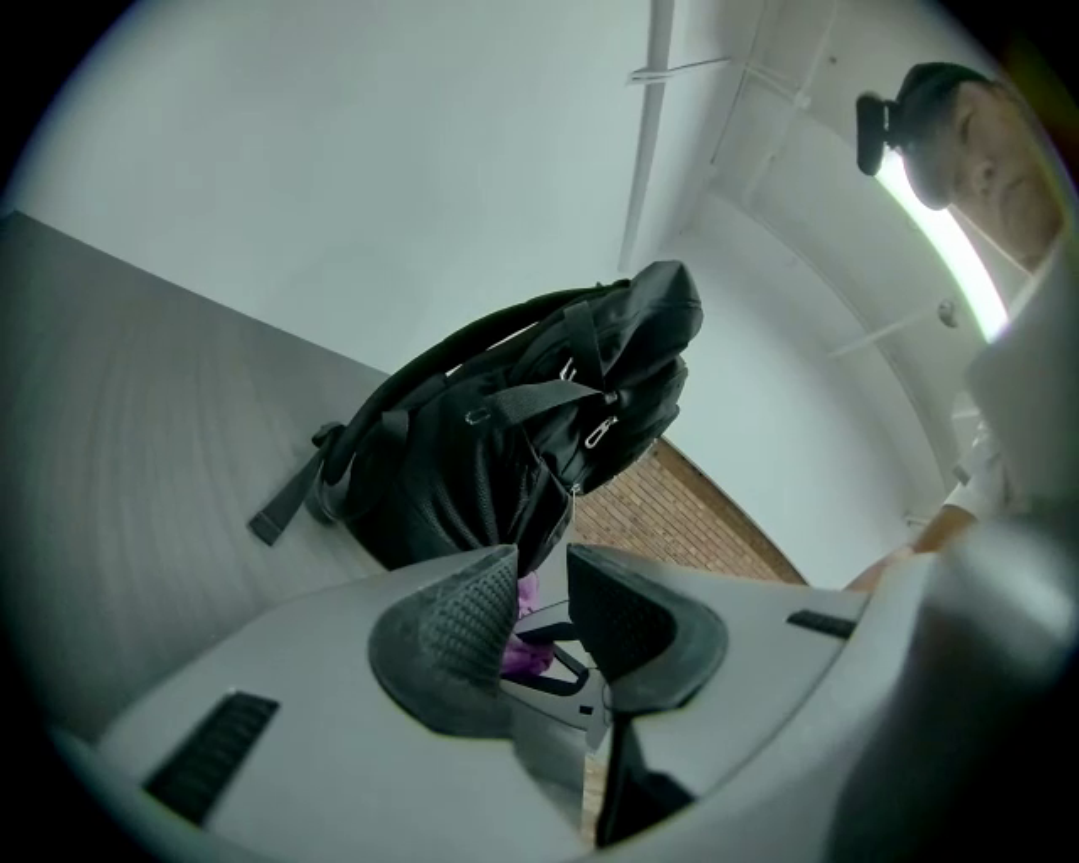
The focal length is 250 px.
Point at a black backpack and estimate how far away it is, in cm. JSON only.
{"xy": [474, 447], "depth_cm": 22.0}
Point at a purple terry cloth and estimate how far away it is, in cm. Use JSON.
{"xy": [542, 658], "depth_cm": 18.5}
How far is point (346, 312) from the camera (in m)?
0.49
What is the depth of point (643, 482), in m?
1.77
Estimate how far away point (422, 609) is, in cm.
5.8
